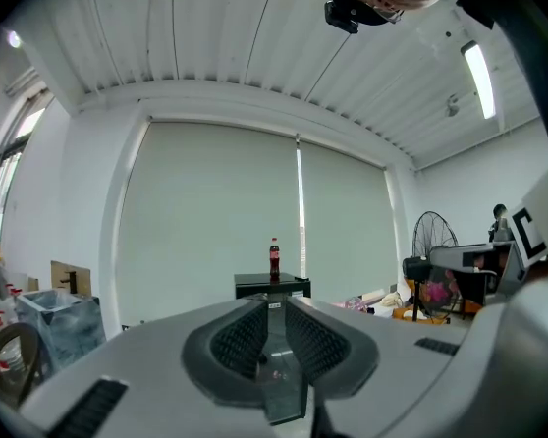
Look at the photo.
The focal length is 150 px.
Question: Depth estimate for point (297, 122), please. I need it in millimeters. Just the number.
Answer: 1534

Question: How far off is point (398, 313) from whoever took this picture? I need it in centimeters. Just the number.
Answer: 123.2

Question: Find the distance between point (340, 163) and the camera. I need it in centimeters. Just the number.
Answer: 183.6

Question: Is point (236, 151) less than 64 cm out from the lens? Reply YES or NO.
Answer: NO

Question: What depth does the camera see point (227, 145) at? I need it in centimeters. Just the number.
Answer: 139.7

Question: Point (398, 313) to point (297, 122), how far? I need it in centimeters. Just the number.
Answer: 256.2

